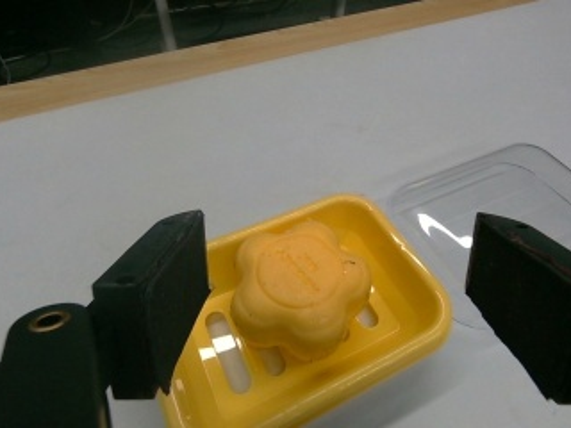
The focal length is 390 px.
If you measured straight from point (107, 218) to point (256, 412) with a ruler, what would you get?
A. 0.09 m
B. 0.15 m
C. 0.27 m
D. 0.05 m
B.
What's the z-distance of point (436, 193) from the camera?
A. 0.26 m
B. 0.15 m
A.
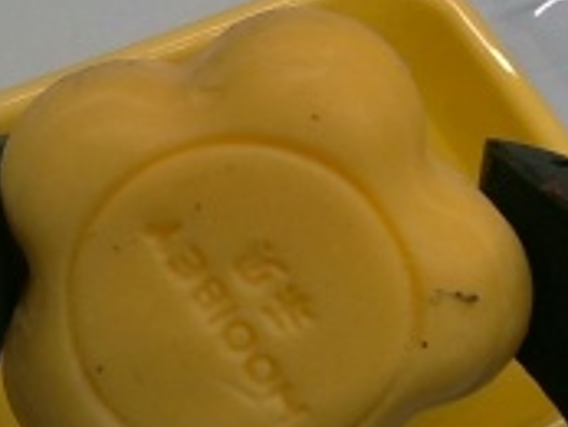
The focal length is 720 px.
If you measured straight from point (218, 261) to point (415, 146) with a ruler, what would you get?
A. 0.02 m
B. 0.01 m
A.
What's the z-distance of point (415, 146) from the camera?
A. 0.02 m
B. 0.13 m
C. 0.07 m
D. 0.04 m
C.
